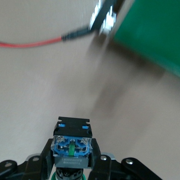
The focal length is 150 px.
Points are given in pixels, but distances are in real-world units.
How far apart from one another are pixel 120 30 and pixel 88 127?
0.329 feet

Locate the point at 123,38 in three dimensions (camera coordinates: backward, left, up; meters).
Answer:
(-0.148, -0.033, 0.051)

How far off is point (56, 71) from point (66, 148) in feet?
0.43

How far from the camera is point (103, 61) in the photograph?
21.9cm

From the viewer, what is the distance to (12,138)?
257 millimetres

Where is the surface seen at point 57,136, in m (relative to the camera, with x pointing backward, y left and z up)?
(-0.129, 0.029, -0.042)

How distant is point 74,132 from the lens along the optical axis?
13.0cm

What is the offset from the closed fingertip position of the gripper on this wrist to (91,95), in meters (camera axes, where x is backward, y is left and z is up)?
(-0.071, -0.022, 0.055)

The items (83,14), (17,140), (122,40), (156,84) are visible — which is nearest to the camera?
(122,40)

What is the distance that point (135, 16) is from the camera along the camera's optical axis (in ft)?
0.46

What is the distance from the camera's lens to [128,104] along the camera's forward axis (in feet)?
0.78

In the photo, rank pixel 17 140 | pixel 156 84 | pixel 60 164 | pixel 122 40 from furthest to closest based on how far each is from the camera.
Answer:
pixel 17 140, pixel 156 84, pixel 122 40, pixel 60 164

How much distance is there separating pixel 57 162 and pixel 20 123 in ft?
0.53

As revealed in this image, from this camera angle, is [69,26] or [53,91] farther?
[53,91]

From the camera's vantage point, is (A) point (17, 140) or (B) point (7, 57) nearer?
(B) point (7, 57)

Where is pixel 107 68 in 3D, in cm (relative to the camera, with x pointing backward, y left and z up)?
(-22.1, -2.7, 3.3)

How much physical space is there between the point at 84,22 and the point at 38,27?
66 millimetres

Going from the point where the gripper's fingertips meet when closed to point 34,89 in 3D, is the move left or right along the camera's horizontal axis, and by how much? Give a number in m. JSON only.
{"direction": "left", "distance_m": 0.070}

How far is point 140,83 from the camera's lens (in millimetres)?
227

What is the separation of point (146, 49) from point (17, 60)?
183mm

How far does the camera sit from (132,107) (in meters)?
0.24

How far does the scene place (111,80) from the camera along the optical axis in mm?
226

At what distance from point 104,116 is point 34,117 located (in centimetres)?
12.0

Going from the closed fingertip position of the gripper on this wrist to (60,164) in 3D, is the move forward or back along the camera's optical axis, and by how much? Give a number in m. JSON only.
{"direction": "back", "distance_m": 0.042}

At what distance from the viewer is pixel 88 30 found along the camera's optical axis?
205 mm

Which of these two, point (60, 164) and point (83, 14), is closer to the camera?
point (60, 164)

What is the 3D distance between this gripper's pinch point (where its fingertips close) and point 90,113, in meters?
0.09
